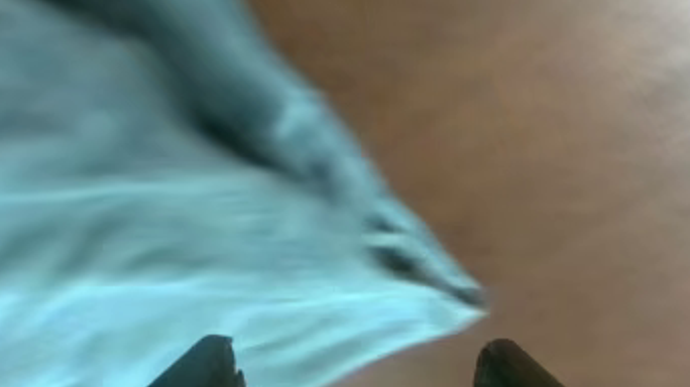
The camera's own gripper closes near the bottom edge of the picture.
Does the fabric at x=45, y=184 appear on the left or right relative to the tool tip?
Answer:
left
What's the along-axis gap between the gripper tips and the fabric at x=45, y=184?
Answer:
0.051 m
